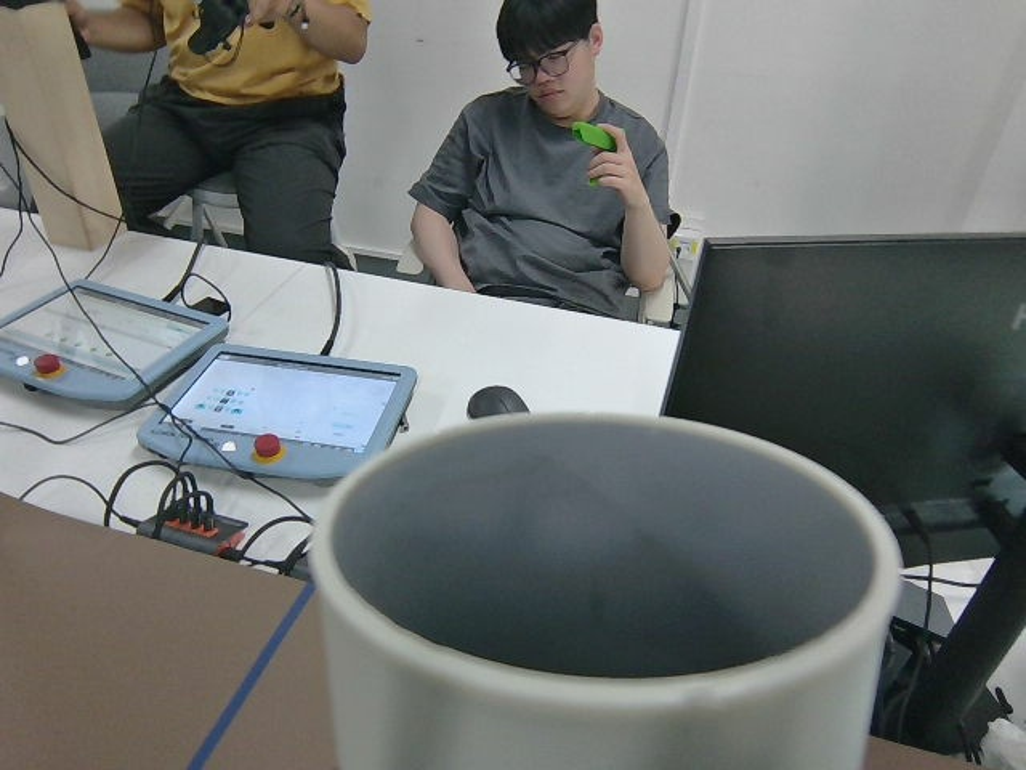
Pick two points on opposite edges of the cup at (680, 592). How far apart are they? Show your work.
Real size ≈ 7.6 cm
Edge pixels: (318, 592), (896, 592)
Apparent size = 896 − 318 = 578 px
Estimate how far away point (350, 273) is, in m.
1.287
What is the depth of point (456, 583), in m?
0.142
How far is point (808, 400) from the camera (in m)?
0.498
